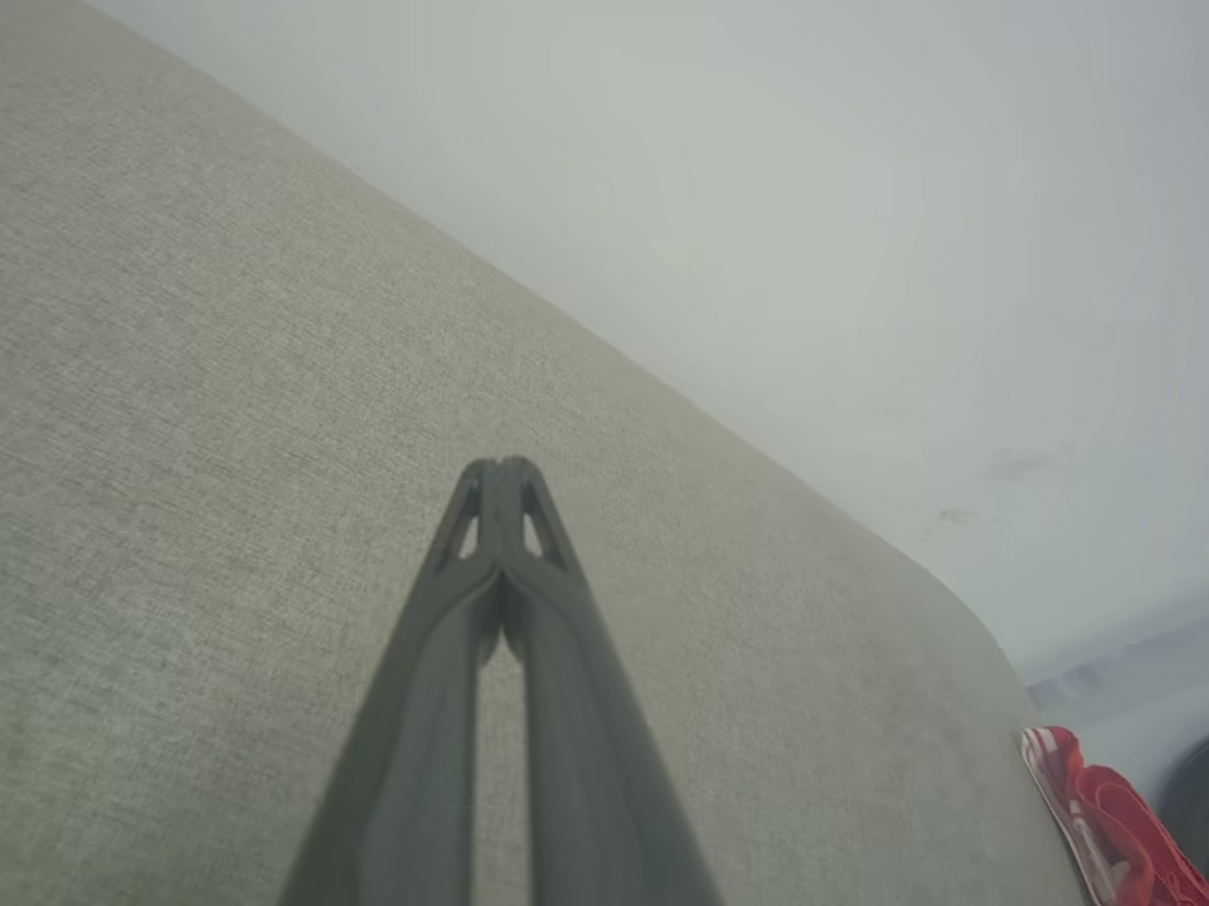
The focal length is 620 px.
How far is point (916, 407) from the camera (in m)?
0.714
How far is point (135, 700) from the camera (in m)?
0.150
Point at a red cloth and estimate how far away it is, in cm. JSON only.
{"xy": [1139, 872], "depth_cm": 36.3}
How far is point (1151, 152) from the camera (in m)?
0.542
